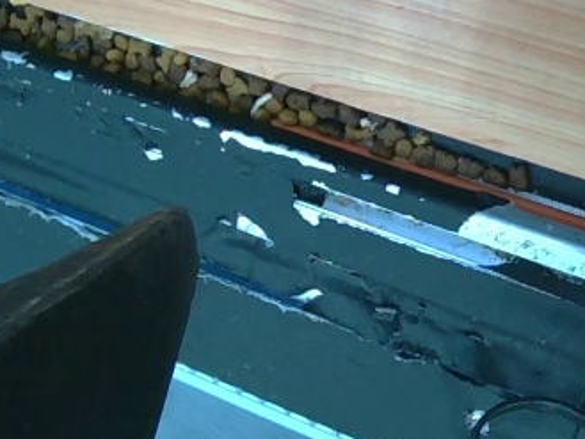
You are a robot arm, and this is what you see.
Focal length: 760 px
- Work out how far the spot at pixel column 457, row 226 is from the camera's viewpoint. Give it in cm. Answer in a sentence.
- Seen from the camera, the spot at pixel column 457, row 226 lies at a depth of 23 cm.
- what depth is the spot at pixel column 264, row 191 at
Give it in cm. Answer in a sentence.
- Seen from the camera, the spot at pixel column 264, row 191 lies at a depth of 27 cm.
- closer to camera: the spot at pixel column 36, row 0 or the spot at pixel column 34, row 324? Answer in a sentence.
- Between the spot at pixel column 36, row 0 and the spot at pixel column 34, row 324, the lens is nearest to the spot at pixel column 34, row 324.
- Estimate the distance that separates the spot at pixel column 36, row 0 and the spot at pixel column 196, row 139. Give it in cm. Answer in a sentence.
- The spot at pixel column 196, row 139 lies at a distance from the spot at pixel column 36, row 0 of about 7 cm.
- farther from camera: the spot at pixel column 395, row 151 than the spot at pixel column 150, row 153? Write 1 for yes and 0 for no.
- 0
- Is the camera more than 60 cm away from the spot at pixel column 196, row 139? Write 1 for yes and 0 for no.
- 0
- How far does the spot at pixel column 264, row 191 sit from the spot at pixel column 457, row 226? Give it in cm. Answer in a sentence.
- The spot at pixel column 264, row 191 lies at a distance from the spot at pixel column 457, row 226 of about 7 cm.
